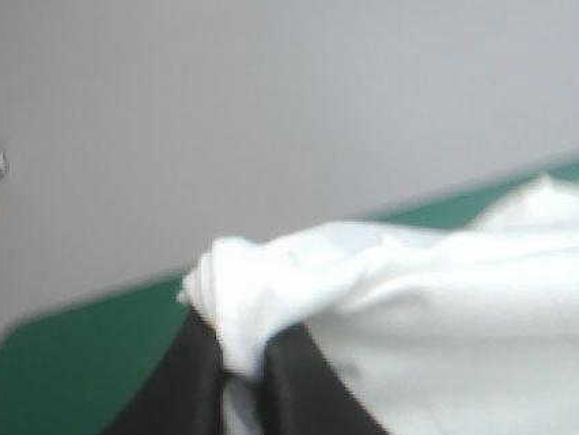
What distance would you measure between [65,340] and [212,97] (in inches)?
61.14

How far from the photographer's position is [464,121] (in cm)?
167.8

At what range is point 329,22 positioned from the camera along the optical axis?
2.129m

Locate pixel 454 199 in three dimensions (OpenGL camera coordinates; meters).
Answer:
(0.142, 0.017, -0.597)

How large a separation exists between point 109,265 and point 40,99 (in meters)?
0.980

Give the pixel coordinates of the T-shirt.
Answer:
(491, 326)

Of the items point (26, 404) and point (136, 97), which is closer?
point (26, 404)

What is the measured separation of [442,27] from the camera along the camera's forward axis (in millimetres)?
1919

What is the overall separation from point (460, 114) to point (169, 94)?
97.1 centimetres

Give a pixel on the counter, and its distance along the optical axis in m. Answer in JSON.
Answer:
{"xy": [69, 369], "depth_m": 0.606}

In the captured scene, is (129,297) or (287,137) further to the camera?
(287,137)

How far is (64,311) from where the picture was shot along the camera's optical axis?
648 millimetres

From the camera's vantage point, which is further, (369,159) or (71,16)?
(71,16)

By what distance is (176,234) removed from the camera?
5.836 ft

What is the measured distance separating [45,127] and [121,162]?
0.463 meters

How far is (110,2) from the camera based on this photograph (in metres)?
2.763

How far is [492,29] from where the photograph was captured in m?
1.846

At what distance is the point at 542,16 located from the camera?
1811 millimetres

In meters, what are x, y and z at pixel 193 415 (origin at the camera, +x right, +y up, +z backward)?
(-0.011, -0.023, -0.081)
